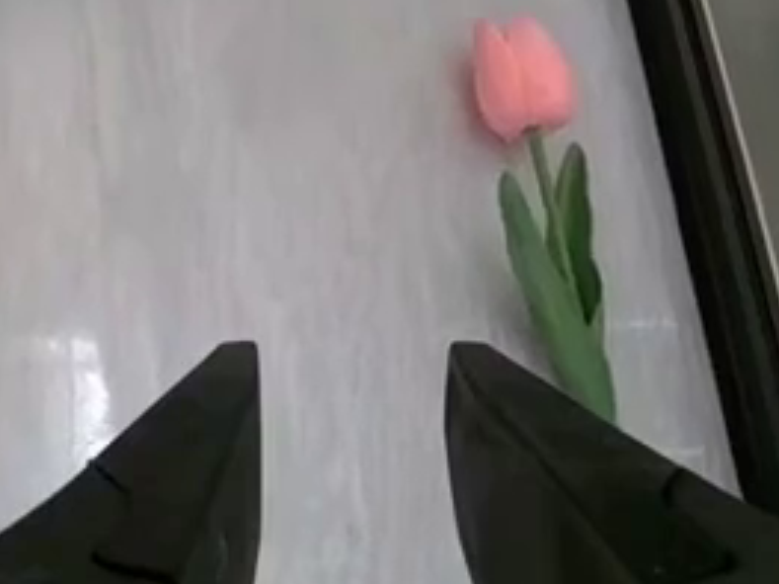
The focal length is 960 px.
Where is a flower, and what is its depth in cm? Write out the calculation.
Location: (525, 99)
Opposite edges: (474, 83), (572, 76)
Size in pixels = sqrt((572 - 474)**2 + (83 - 76)**2) = 98 px
True size ~ 3.6 cm
Depth = focal length * true size / size in pixels = 960 * 3.6 / 98 = 35.3 cm
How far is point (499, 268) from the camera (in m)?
0.336
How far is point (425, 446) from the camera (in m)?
0.304
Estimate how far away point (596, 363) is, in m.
0.323
